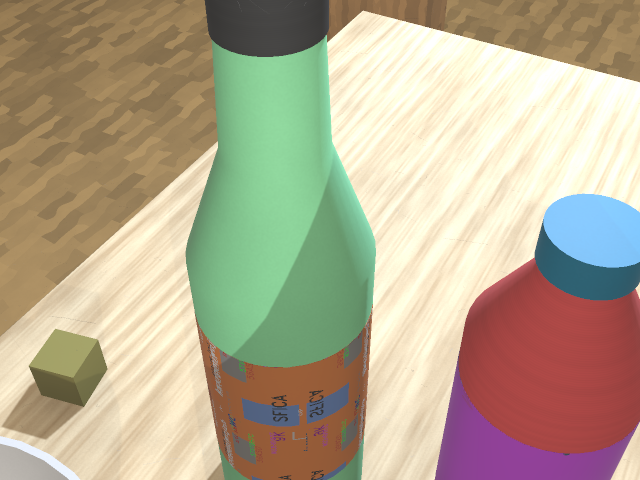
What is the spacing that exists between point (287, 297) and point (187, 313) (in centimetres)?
19.7

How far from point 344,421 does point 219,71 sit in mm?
138

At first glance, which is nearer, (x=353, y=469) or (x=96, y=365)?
(x=353, y=469)

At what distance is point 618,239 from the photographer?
20.9 centimetres

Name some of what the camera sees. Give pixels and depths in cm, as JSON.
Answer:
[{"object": "cube", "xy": [68, 367], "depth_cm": 35.1}]

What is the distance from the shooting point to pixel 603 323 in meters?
0.216

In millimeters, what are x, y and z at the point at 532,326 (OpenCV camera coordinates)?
(62, 25, 223)

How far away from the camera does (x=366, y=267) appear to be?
0.232 meters

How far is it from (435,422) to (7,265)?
50.08 inches

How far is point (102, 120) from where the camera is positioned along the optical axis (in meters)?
1.795

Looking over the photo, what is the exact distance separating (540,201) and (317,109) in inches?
11.97

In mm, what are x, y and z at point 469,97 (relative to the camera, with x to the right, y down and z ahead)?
(107, -102, 551)

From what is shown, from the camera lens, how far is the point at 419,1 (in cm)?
167.0

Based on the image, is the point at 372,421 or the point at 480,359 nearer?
the point at 480,359

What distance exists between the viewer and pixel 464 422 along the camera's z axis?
258 millimetres

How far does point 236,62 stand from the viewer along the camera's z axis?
18.3 cm

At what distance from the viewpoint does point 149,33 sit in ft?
6.864

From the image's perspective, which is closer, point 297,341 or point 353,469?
point 297,341
